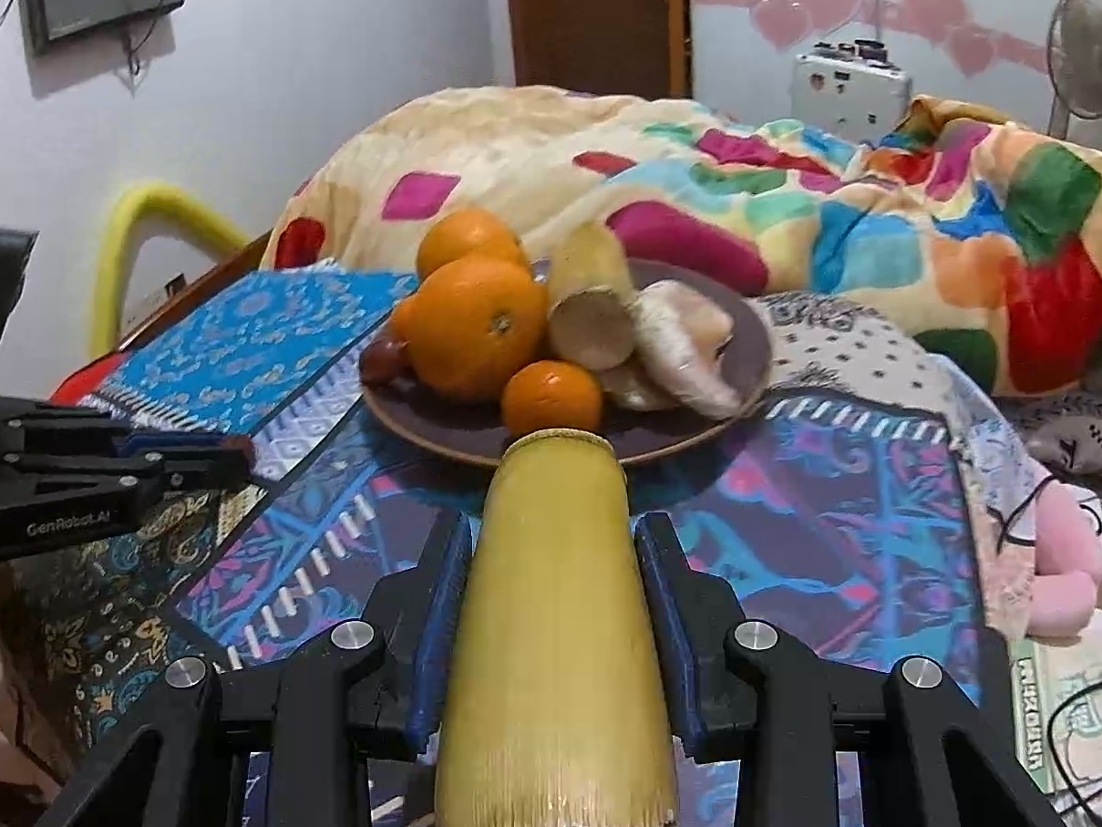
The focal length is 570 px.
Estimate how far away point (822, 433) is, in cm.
21.9
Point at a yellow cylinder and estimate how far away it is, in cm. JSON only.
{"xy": [555, 761], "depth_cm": 6.2}
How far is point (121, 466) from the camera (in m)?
0.16
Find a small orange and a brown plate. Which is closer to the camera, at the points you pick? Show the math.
Small orange: at (545, 395), depth ≈ 20.2 cm
Brown plate: at (459, 432), depth ≈ 22.9 cm
Depths: 20.2 < 22.9
Closer to the camera: small orange
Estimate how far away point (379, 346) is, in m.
0.24
